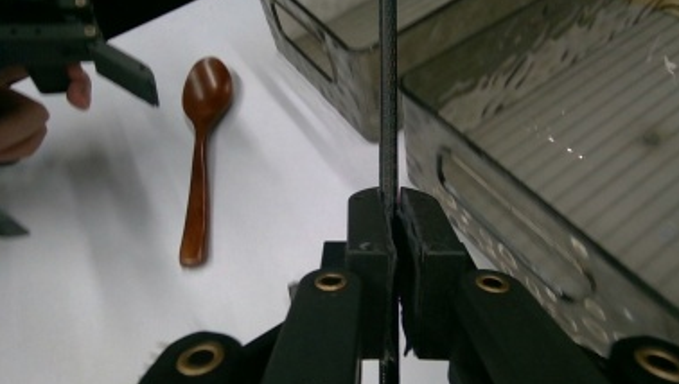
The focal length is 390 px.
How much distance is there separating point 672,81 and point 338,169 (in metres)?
0.225

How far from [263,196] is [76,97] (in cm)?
11.9

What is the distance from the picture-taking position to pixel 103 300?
23.7 cm

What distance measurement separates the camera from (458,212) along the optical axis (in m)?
0.202

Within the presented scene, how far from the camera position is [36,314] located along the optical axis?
0.241 meters

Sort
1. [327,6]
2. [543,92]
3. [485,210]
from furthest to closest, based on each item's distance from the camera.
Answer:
1. [327,6]
2. [543,92]
3. [485,210]

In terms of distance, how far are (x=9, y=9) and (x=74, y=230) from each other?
0.139 m

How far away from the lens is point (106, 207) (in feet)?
0.918

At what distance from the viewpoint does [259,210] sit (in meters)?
0.252

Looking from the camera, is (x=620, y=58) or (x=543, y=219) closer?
(x=543, y=219)

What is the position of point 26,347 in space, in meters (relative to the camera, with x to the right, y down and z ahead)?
(-0.182, 0.090, 0.231)

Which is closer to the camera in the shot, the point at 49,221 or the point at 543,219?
the point at 543,219

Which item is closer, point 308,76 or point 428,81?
point 428,81

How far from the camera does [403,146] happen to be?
25.6 centimetres

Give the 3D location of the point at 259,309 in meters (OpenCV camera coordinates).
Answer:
(-0.043, 0.064, 0.215)

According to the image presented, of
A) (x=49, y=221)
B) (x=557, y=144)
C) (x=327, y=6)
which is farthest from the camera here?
(x=327, y=6)

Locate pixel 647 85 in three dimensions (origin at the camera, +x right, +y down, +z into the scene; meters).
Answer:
(0.202, -0.070, 0.248)

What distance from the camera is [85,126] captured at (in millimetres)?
337

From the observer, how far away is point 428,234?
0.251 feet

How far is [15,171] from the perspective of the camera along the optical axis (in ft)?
1.050

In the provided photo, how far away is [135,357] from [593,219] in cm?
25.8

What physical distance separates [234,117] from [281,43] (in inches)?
2.85

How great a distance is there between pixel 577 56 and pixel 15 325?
404 mm
